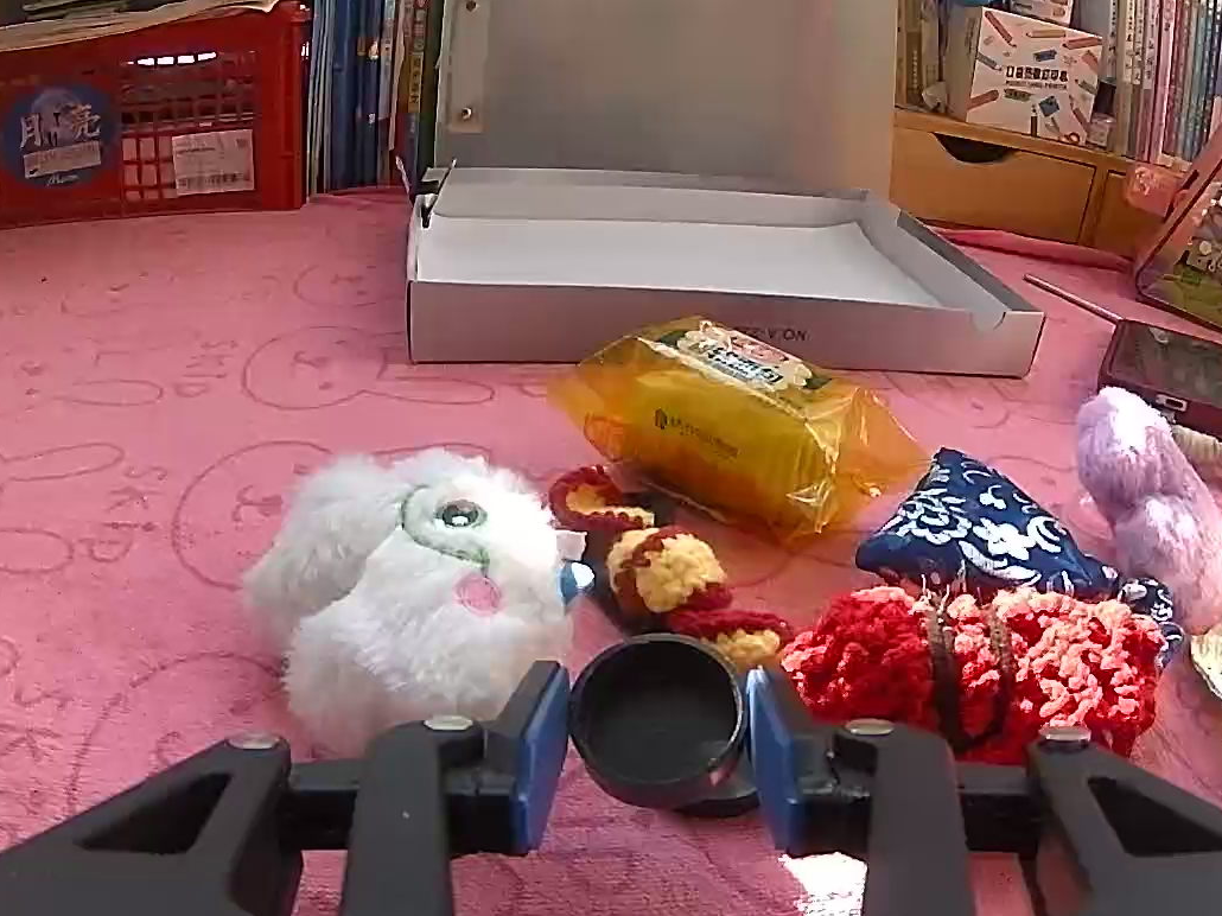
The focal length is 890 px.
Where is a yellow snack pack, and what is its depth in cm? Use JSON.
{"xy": [736, 426], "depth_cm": 25.9}
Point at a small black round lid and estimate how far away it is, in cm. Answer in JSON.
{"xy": [657, 716], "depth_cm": 15.2}
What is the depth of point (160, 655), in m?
0.200
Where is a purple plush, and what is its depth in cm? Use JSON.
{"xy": [1165, 517], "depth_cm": 24.4}
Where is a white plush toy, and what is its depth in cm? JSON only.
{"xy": [413, 586], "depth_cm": 18.1}
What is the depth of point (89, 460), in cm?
26.8
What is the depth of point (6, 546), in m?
0.223
